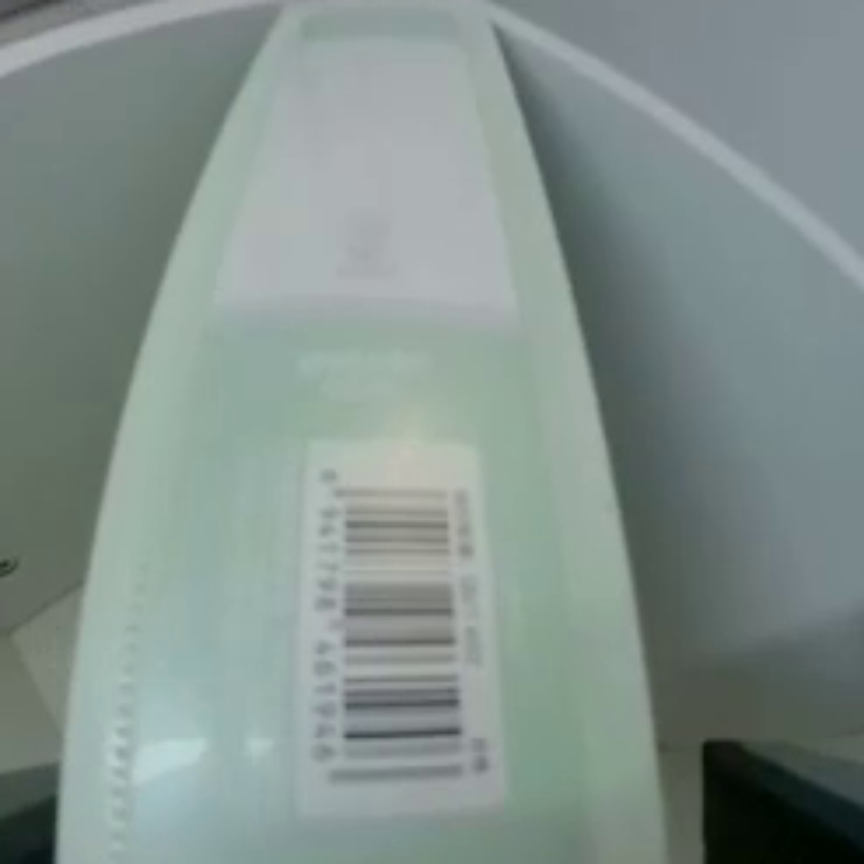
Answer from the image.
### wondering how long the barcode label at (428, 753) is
0.037 m

